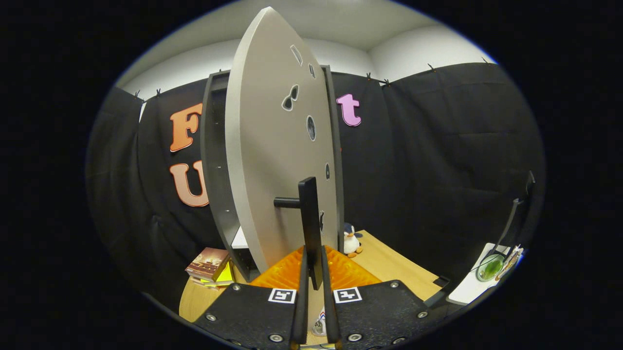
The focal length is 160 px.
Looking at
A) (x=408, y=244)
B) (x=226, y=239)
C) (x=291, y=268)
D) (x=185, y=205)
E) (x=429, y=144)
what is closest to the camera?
(x=291, y=268)

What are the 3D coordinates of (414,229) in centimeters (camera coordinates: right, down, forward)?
(78.1, 43.8, 102.9)

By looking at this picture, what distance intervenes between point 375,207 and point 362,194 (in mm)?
184

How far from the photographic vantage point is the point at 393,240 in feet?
4.134

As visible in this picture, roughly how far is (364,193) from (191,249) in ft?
4.382

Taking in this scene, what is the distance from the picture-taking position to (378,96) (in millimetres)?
1069

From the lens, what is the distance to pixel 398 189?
1.169 metres

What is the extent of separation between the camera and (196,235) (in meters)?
0.753

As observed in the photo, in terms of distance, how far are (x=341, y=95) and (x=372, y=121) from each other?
319 millimetres

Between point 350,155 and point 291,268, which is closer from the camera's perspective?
point 291,268

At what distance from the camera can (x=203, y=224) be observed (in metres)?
0.764

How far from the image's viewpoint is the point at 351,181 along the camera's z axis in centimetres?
107.3

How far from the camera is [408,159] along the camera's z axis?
41.47 inches

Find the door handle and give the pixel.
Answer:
(310, 218)

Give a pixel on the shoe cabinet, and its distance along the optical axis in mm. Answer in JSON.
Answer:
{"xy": [216, 160], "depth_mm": 424}

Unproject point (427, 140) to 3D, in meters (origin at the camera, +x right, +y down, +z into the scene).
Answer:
(0.769, -0.325, 0.869)

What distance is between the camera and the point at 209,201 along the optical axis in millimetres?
369

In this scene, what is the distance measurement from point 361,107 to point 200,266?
149.5 centimetres

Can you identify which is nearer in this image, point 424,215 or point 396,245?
point 424,215
